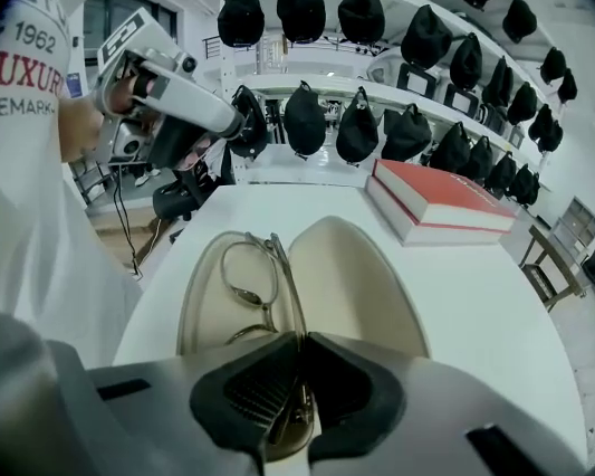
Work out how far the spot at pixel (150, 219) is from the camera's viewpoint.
It's 108.1 centimeters away.
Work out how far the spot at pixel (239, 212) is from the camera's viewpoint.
It's 26.5 centimeters away.
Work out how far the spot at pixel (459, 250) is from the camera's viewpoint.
It's 19.6 centimeters away.
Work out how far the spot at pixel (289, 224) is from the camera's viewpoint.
It's 24.0 centimeters away.
